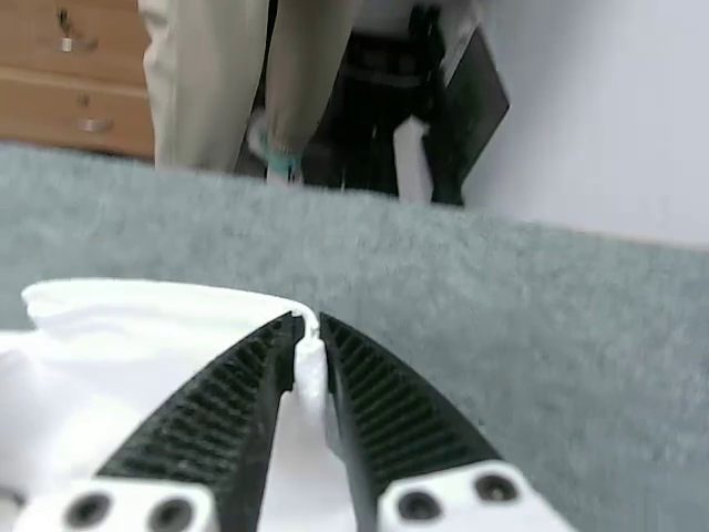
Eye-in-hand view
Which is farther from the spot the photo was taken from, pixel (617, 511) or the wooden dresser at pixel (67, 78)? wooden dresser at pixel (67, 78)
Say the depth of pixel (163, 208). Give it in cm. 31.0
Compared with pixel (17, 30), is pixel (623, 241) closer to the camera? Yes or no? Yes.
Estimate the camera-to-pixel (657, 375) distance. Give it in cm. 28.9
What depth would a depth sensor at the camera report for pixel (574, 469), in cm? 25.7
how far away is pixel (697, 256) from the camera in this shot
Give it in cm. 33.7
